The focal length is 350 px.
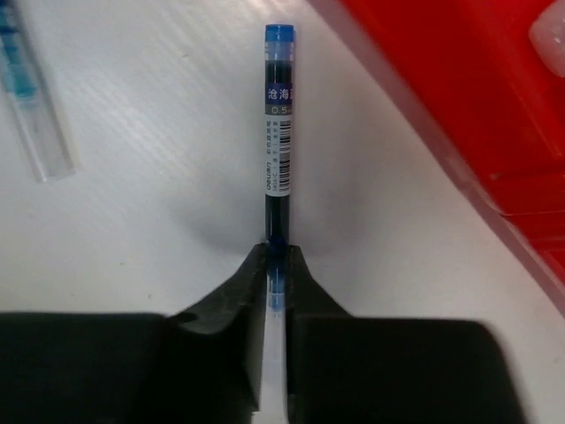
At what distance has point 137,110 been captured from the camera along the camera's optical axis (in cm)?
12.6

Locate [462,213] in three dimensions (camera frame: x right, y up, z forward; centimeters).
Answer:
(7.6, -0.1, 14.4)

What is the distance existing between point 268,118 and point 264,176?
2.4cm

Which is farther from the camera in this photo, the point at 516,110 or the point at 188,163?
the point at 188,163

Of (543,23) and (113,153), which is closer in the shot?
(543,23)

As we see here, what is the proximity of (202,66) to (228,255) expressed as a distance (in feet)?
0.25

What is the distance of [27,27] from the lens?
115 mm

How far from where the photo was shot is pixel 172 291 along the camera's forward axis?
0.16m

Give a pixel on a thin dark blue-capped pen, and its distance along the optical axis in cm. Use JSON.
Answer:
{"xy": [278, 159], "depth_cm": 12.7}

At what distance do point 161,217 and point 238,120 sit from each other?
0.169 ft

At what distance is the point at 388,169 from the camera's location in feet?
0.45

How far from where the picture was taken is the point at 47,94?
124mm

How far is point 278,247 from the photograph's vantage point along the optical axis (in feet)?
0.47

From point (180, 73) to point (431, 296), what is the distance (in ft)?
0.47

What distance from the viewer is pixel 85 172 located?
136mm

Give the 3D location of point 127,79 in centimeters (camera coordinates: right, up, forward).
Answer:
(-5.4, 4.7, 12.2)

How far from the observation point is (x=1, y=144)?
132mm

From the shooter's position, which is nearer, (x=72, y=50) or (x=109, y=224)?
(x=72, y=50)
